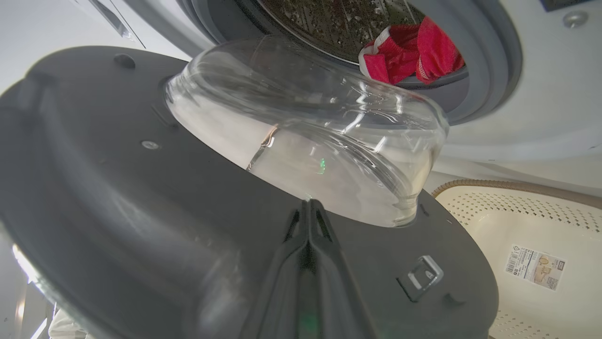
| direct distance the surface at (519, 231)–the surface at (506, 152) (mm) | 166 |
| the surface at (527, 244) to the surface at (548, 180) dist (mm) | 122 |
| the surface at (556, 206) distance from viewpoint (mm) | 339 |
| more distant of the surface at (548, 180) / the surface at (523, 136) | surface at (548, 180) |
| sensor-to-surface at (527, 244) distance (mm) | 385 |
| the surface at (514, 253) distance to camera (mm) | 390 |
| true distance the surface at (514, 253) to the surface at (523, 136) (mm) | 235 |
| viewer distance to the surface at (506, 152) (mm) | 314 |
